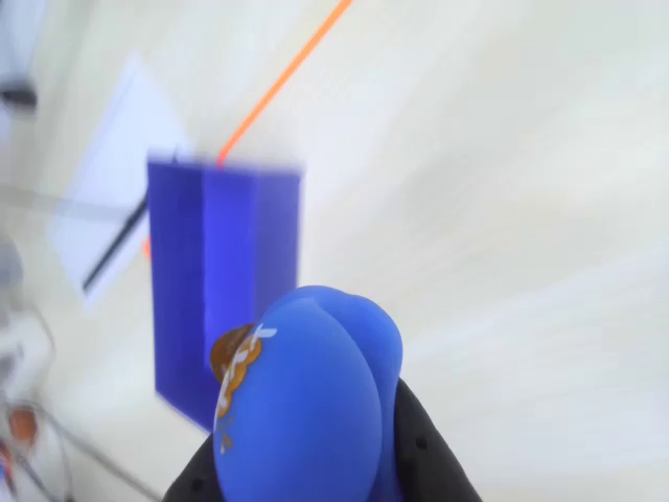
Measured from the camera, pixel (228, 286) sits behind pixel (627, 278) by 14.1 cm.
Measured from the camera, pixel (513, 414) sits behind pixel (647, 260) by 3.4 cm.
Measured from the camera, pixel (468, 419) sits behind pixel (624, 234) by 4.3 cm.
